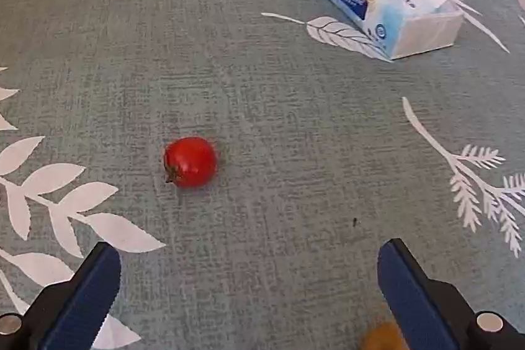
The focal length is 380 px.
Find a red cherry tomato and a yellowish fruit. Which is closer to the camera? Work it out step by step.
Red cherry tomato: at (190, 161), depth ≈ 19.3 cm
Yellowish fruit: at (380, 349), depth ≈ 14.7 cm
Depths: 14.7 < 19.3
Closer to the camera: yellowish fruit
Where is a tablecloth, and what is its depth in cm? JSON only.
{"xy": [253, 80], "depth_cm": 25.5}
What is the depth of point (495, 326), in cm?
6.5
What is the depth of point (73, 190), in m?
0.192
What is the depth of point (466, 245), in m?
0.201
